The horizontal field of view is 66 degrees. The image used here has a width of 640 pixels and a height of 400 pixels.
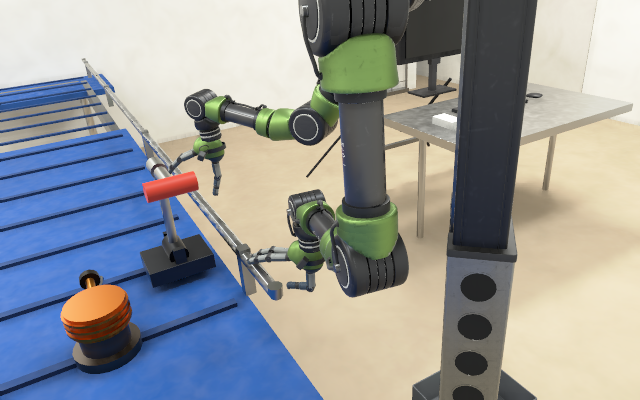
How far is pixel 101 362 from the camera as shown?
108.4 centimetres

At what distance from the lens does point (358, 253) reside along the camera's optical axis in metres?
0.726

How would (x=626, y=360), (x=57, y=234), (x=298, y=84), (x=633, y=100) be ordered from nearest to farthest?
(x=57, y=234) → (x=626, y=360) → (x=633, y=100) → (x=298, y=84)

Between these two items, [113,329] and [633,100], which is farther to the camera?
[633,100]

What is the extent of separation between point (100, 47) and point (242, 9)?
148.2 cm

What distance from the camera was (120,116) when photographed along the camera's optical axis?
4.956 m

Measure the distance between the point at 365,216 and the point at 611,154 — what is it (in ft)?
13.944

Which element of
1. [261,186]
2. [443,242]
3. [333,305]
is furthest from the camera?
[261,186]

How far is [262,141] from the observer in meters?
5.079

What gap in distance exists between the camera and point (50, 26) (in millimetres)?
4394

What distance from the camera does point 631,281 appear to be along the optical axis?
102.87 inches

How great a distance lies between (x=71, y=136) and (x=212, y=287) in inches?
163.22

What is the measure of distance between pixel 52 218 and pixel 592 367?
2.274m

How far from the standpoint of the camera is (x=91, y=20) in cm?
453.4

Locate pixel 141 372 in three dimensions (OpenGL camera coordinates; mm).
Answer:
(-395, -382, -1083)

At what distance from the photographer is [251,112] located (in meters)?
1.299

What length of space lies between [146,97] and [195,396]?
452.1cm

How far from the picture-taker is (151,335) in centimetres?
117.6

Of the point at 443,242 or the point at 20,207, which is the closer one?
the point at 20,207

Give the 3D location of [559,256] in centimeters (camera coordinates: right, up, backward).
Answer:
(140.2, -33.1, -286.5)

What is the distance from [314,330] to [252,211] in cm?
142.4

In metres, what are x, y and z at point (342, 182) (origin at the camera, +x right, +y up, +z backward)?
(0.185, 0.144, -4.015)

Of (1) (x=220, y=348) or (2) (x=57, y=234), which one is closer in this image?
(1) (x=220, y=348)
